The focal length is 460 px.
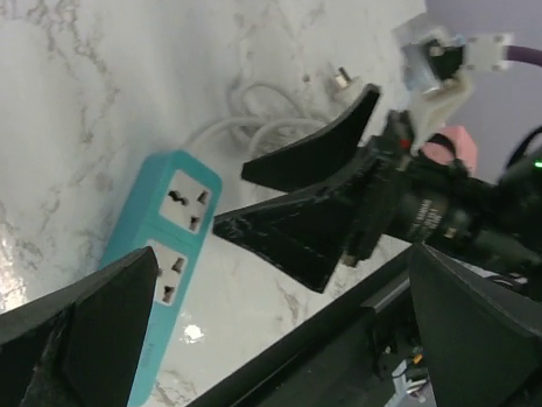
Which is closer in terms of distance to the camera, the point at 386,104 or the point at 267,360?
the point at 267,360

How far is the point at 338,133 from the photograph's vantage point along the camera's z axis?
33.5cm

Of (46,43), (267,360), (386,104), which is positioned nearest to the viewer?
(46,43)

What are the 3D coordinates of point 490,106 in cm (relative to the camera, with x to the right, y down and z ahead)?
(36.6, -16.1, 74.5)

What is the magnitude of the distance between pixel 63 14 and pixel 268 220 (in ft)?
0.590

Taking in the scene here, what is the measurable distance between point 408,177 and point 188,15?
21.7 centimetres

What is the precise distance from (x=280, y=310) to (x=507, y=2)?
61.5cm

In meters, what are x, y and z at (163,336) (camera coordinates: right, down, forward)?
(-0.066, 0.083, 0.286)

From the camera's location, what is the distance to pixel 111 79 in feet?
0.996

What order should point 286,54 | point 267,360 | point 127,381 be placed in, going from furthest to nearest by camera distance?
point 286,54
point 267,360
point 127,381

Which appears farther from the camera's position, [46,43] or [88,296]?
[46,43]

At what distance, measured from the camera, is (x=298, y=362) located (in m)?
0.428

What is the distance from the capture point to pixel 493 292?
3.92 inches

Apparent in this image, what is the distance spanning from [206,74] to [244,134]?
59 mm

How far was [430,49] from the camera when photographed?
0.241 m

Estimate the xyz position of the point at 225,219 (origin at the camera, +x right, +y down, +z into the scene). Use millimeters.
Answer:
(-28, 10, 285)

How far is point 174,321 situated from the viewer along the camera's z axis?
292 mm

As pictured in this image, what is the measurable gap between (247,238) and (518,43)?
0.638 metres

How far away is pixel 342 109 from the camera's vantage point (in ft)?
1.661

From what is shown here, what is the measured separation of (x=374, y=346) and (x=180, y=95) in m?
0.347

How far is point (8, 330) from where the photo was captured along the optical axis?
8.1 centimetres

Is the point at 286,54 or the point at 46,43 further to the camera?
the point at 286,54

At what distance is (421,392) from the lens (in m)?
0.586
